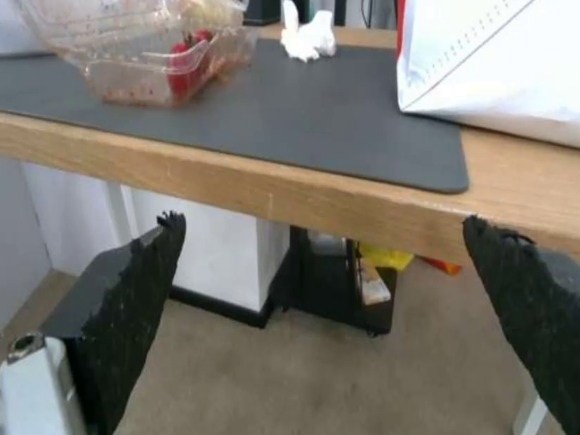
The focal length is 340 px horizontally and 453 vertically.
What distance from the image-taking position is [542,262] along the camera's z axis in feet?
0.286

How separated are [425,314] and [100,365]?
1.362 meters

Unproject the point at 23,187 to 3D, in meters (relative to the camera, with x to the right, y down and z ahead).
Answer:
(-1.007, -0.083, 1.317)

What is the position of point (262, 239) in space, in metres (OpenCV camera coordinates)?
(-0.091, 0.057, 1.170)

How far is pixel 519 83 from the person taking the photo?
21.1 cm

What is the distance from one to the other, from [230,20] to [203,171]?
12.35 inches

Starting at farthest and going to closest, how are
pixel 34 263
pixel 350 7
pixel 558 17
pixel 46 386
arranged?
pixel 350 7 → pixel 34 263 → pixel 558 17 → pixel 46 386

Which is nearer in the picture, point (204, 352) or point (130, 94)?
point (130, 94)

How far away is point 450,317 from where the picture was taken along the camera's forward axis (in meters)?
1.277

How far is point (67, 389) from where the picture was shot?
68 mm

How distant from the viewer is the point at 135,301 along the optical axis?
9.0cm

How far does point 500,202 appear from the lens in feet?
0.557

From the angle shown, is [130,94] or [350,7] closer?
[130,94]

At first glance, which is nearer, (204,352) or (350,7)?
(204,352)

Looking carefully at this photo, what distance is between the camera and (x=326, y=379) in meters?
1.082

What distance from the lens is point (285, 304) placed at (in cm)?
123.5

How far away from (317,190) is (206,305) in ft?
3.839

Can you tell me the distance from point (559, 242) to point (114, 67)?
287 millimetres

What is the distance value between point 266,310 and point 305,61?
0.934m

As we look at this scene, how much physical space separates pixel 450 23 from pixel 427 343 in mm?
1119

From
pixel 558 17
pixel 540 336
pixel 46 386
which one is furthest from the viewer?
pixel 558 17

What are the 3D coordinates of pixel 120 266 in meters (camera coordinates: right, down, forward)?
(-0.043, 0.009, 0.088)

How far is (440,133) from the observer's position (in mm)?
234
